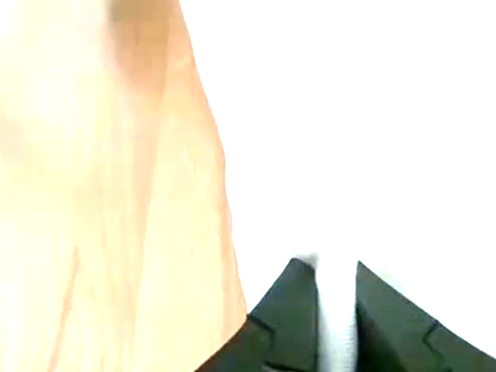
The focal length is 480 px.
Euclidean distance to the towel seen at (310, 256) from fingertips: 0.01 metres.
